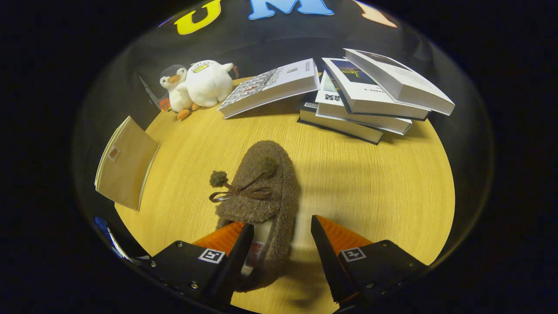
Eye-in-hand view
1. From the surface at (185, 186), how far is the surface at (353, 134)? A rough figure will do. Don't use digits.
Fifteen inches.
2. From the surface at (188, 94), how far is the surface at (256, 73)? A rough figure will do. Don't use digits.
Fourteen inches.
3. From the surface at (390, 208), how far is the surface at (331, 61)? A rough figure will do. Don't use digits.
Fifteen inches.
4. ok so the surface at (256, 73) and the surface at (390, 208), which one is further away from the camera in this shot
The surface at (256, 73).
5. Tell me how far into the scene the surface at (188, 94) sits, measured from the camera. A rough figure will do. Don't use digits.
Thirteen inches.
6. What depth would a depth sensor at the camera report for the surface at (353, 134)? A rough figure will do. Don't use digits.
Ten inches.
